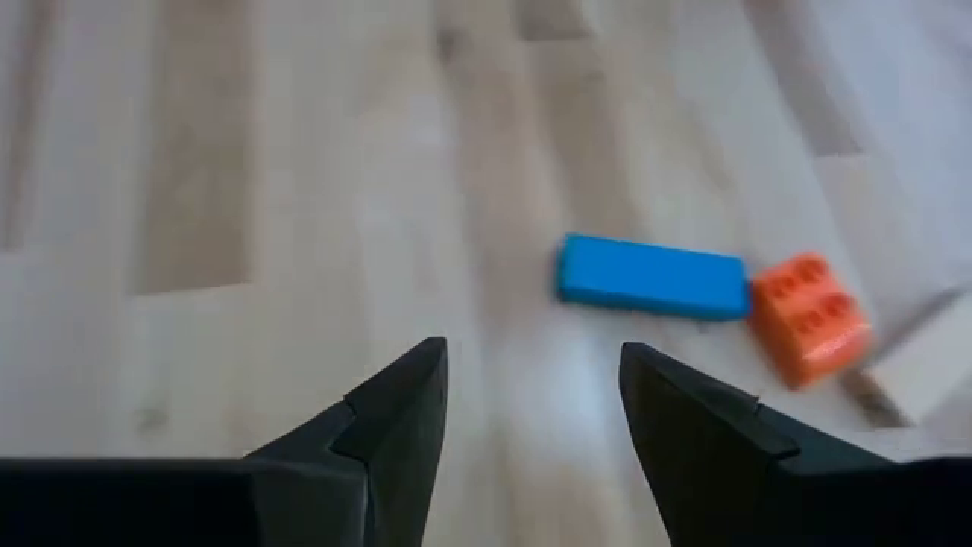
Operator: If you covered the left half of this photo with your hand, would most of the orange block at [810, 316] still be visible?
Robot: yes
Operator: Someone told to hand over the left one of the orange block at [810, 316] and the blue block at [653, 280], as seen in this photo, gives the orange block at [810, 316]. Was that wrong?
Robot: yes
